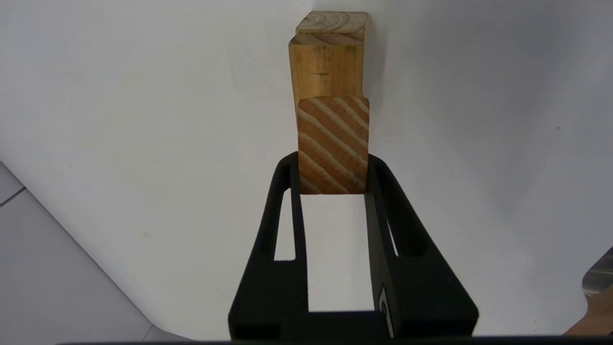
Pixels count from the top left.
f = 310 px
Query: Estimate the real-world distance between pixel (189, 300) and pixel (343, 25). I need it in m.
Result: ~0.491 m
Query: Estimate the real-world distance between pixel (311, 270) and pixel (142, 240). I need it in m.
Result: ~0.224 m
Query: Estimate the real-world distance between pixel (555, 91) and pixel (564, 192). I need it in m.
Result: ~0.069 m
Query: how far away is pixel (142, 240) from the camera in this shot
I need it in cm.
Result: Somewhere near 38.9 cm.
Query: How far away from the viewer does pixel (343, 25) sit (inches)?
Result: Maybe 5.2 in.
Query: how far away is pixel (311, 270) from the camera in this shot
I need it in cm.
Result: The camera is 32.2 cm from pixel (311, 270).
